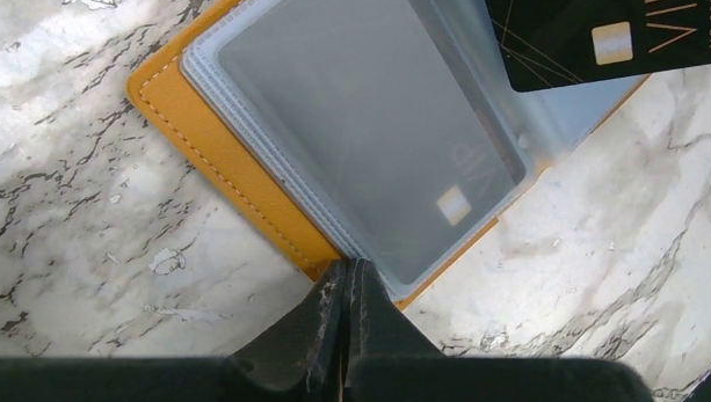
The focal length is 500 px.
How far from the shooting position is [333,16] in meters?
0.129

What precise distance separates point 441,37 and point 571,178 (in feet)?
0.255

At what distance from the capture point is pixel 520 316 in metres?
0.185

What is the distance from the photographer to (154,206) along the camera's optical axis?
13.4cm

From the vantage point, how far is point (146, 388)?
0.033 m

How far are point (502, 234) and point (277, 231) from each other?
80 mm

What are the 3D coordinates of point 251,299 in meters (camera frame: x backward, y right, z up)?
(-0.148, -0.031, -0.029)

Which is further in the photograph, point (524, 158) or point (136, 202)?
point (524, 158)

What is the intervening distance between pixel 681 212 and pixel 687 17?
0.389ft

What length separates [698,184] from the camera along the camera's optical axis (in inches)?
7.93

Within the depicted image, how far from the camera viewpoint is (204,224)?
0.457 feet

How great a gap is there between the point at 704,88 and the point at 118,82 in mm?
206

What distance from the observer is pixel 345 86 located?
134 mm

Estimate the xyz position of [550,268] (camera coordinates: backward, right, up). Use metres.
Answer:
(-0.184, 0.073, -0.025)

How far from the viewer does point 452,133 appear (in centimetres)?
14.5

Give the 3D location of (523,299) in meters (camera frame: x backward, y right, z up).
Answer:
(-0.183, 0.063, -0.037)

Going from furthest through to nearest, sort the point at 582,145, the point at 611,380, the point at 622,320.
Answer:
the point at 622,320
the point at 582,145
the point at 611,380

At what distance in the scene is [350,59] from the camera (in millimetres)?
133

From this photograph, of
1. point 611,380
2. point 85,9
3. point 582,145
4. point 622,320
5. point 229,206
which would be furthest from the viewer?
point 622,320

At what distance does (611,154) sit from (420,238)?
87 millimetres

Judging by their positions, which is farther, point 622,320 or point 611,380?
point 622,320

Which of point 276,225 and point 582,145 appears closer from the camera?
point 276,225

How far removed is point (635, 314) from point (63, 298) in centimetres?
20.9
